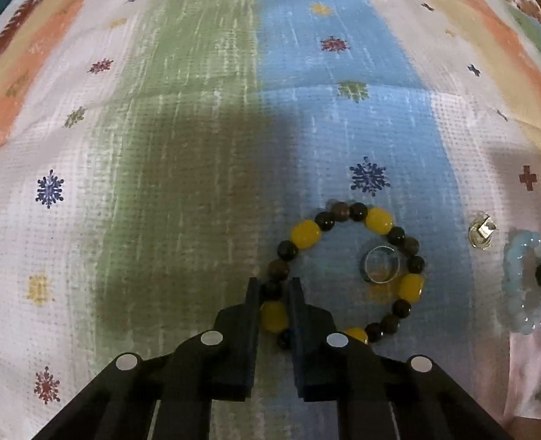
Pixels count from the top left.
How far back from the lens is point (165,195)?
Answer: I'd say 5.2 in.
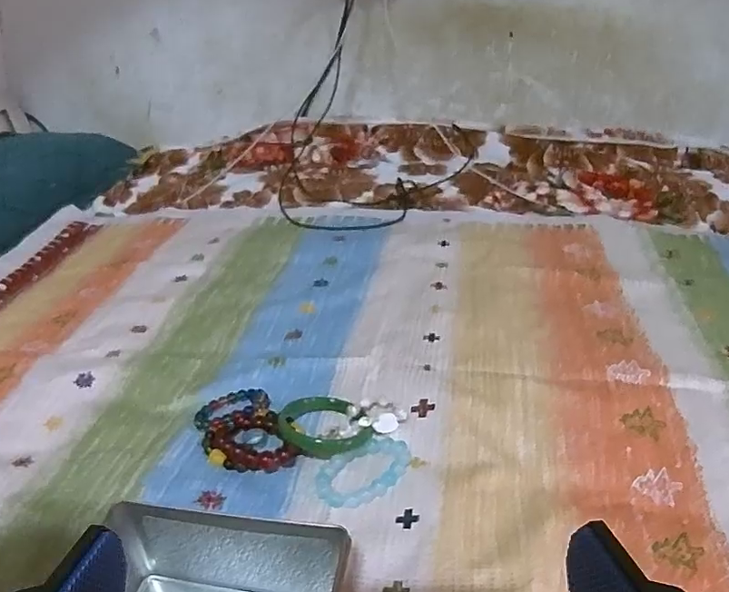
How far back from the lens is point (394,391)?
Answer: I'd say 18.5 in.
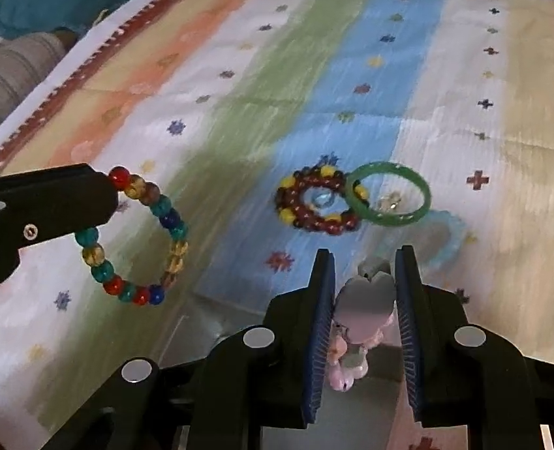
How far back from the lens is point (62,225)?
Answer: I'd say 4.6 in.
